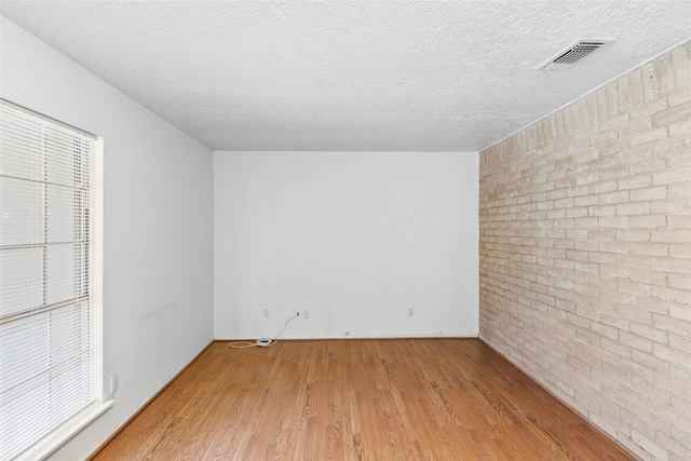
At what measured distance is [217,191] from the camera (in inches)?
184

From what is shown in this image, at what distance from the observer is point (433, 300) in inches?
188

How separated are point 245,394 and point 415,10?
322 cm

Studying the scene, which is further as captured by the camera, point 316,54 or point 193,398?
point 193,398

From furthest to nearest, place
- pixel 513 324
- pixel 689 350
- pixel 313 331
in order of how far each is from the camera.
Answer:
pixel 313 331
pixel 513 324
pixel 689 350

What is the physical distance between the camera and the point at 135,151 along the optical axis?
110 inches

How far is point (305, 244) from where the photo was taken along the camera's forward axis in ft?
15.5

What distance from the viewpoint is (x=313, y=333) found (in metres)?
4.70

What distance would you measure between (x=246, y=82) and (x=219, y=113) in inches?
32.7

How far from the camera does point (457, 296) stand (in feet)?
15.7

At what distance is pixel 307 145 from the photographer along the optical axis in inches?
170

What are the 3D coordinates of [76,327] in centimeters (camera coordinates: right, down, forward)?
(-176, 64, 223)

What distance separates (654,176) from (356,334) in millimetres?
3605

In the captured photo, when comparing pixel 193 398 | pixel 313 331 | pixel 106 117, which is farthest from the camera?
pixel 313 331

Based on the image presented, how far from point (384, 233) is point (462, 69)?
9.07 ft

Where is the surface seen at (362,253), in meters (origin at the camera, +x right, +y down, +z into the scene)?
(0.23, 0.32, 4.75)

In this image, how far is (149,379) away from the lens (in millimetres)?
2990

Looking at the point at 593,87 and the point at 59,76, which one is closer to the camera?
the point at 59,76

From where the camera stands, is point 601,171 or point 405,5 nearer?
point 405,5

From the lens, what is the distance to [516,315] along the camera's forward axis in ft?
12.2

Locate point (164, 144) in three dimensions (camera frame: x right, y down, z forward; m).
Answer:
(-1.74, -0.83, 3.29)

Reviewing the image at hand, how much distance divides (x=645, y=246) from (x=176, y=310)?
13.0 feet

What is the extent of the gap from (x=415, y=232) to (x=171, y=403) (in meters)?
3.42
